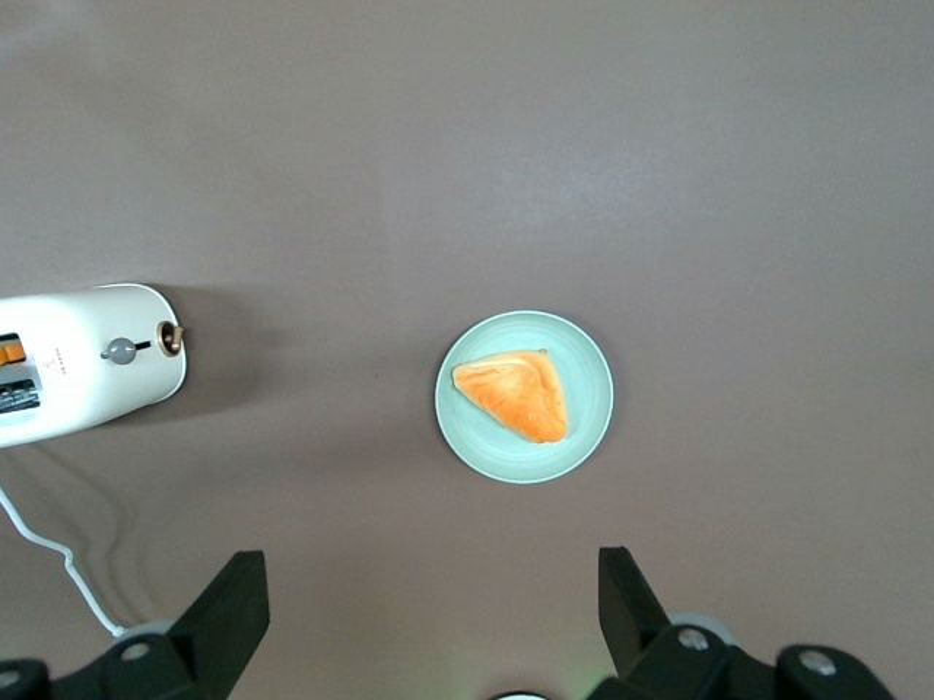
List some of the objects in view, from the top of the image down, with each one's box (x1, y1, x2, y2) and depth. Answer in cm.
- white toaster: [0, 283, 187, 448]; 48.3 cm
- light green plate: [435, 311, 613, 484]; 65.2 cm
- triangular bread slice: [452, 350, 568, 443]; 61.8 cm

